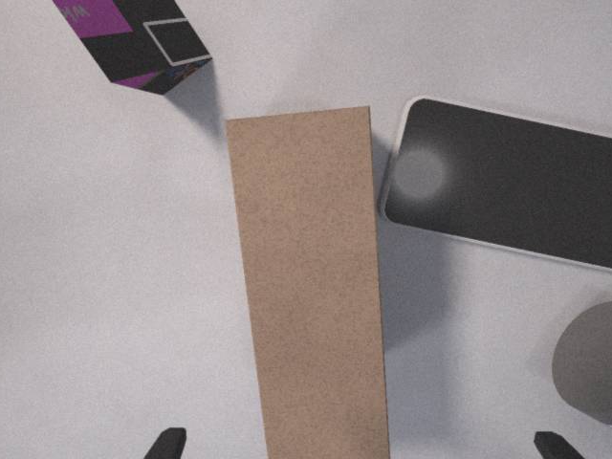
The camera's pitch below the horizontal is 77 deg.
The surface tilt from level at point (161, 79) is 90 deg.
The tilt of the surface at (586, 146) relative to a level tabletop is 0 deg.
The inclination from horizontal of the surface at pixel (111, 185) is 0 deg.
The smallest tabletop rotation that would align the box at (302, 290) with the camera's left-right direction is 85 deg.
